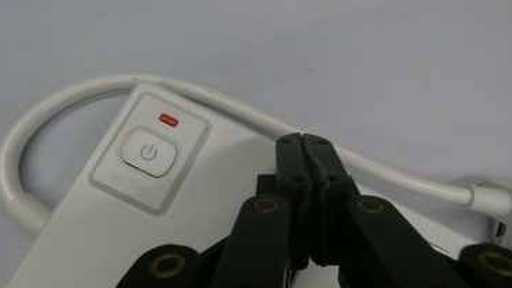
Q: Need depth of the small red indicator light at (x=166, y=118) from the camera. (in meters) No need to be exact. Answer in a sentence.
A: The camera is separated from the small red indicator light at (x=166, y=118) by 0.11 meters.
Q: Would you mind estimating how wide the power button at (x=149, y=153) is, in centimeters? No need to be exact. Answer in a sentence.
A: The real-world width of the power button at (x=149, y=153) is close to 2 centimeters.
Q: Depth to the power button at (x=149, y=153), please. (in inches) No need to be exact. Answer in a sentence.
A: The z-distance from the camera to the power button at (x=149, y=153) is 4 inches.
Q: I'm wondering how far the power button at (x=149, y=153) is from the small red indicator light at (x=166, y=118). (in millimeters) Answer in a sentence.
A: The estimated distance from the power button at (x=149, y=153) to the small red indicator light at (x=166, y=118) is 14 millimeters.
